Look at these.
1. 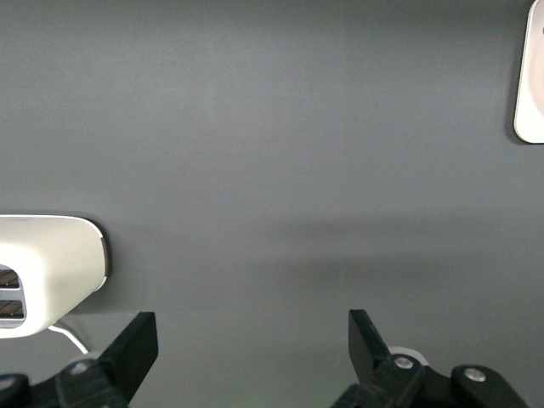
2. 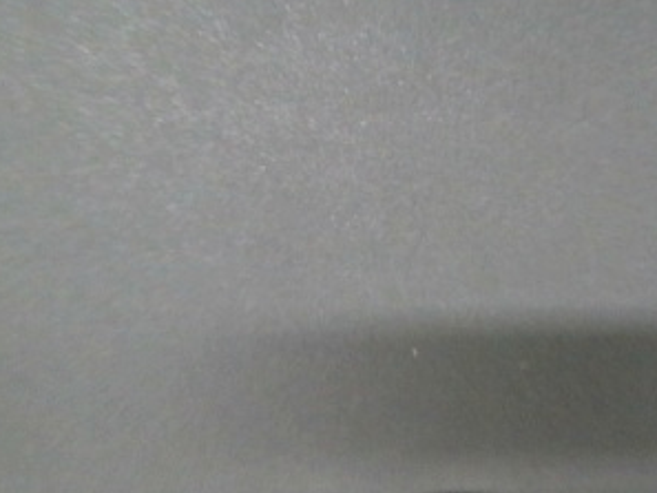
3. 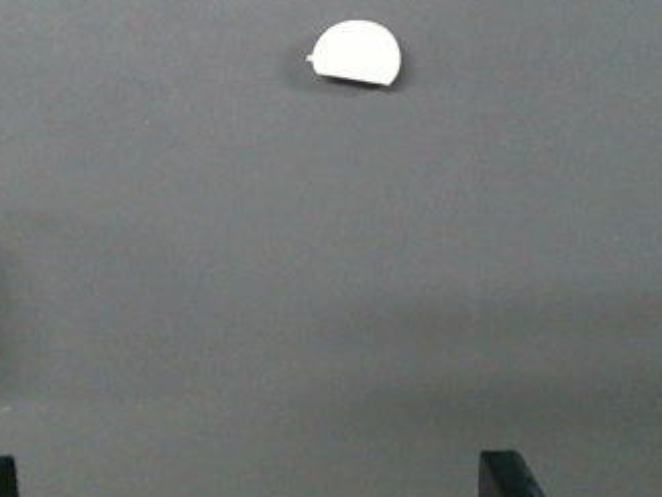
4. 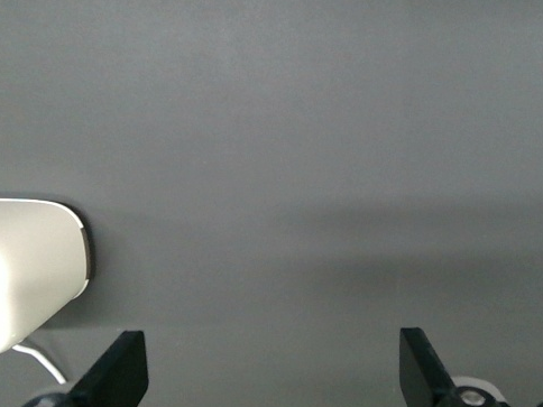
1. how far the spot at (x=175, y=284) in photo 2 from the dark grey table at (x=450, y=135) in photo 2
2.7 in
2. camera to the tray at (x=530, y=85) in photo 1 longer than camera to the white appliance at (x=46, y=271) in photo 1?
yes
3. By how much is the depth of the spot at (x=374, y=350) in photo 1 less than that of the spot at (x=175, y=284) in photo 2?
3.1 in
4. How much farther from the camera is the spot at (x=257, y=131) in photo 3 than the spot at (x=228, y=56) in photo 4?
3.1 in
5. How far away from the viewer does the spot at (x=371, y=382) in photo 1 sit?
3.8 in
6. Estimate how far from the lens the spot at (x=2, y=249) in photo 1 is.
15.8 in
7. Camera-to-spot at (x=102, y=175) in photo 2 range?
7.7 in
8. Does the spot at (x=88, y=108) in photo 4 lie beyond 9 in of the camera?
yes
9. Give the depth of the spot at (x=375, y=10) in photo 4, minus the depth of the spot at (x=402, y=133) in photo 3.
-4.1 in
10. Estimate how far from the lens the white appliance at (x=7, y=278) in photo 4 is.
17.1 in
